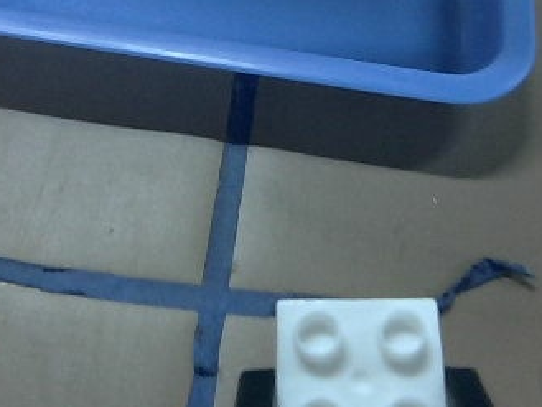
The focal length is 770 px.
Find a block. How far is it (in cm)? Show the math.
Position in the image: (361, 406)
Edges: (276, 388), (443, 386)
Span in the image = √((443 - 276)² + (388 - 386)²) = 167 px
True span ≈ 3.1 cm
Depth = focal length × true span / span in the image = 770 × 3.1 / 167 = 14.3 cm
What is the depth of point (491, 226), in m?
0.305
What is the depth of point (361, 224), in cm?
30.1
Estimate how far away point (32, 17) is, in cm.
30.4
